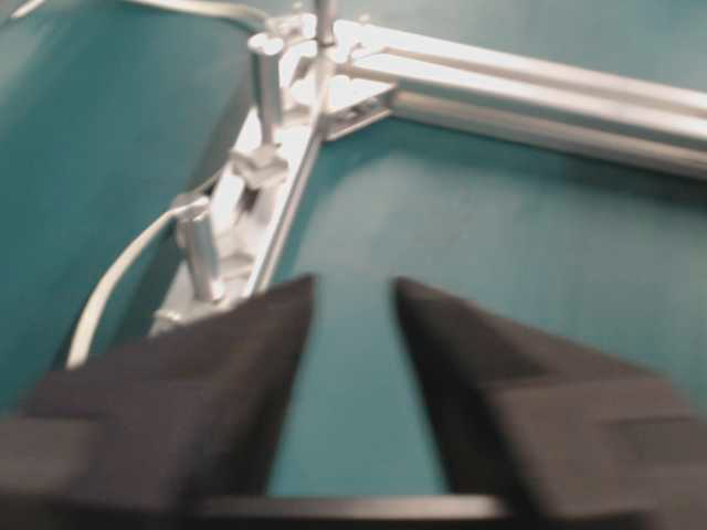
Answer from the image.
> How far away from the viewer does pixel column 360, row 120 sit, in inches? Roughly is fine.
Roughly 14 in
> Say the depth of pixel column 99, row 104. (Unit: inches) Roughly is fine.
Roughly 14 in
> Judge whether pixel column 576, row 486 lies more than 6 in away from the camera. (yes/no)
No
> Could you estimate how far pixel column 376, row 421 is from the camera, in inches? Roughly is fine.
Roughly 11 in
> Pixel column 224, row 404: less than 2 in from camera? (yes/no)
No
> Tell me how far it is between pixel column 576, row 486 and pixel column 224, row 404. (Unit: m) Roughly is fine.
Roughly 0.05 m
